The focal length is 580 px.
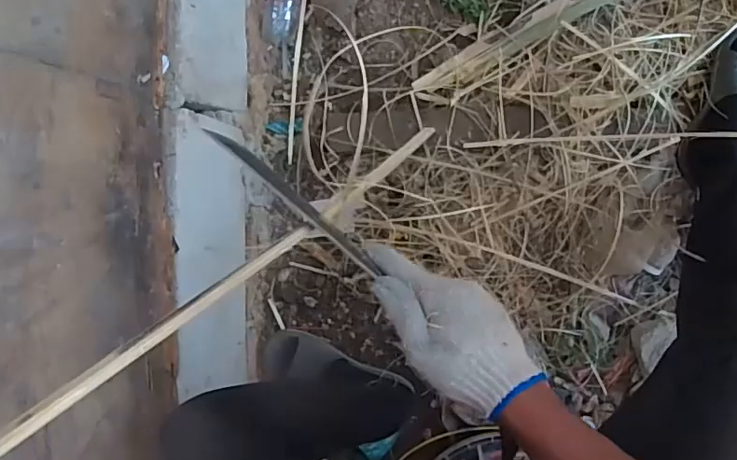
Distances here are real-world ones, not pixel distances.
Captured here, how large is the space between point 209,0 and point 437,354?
65.3cm

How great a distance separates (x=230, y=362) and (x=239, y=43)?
0.515 meters

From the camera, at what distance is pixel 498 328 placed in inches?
17.42

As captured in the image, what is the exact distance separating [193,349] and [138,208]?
0.692 ft

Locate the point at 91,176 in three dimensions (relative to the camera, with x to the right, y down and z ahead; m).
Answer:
(-0.308, -0.063, 0.590)

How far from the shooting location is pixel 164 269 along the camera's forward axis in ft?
2.282

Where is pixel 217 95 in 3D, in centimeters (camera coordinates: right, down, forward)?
(-22.6, -20.7, 83.9)

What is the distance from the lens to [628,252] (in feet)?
2.602

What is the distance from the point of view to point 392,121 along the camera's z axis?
2.929 feet

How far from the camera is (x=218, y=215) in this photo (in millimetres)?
821

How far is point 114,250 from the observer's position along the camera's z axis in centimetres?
62.3

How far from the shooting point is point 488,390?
0.421m

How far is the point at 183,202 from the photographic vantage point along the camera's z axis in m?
0.744

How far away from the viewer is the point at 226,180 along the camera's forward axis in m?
0.845

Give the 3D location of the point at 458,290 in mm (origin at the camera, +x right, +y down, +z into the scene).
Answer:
(72, 48, 452)

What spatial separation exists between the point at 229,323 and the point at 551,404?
569 millimetres
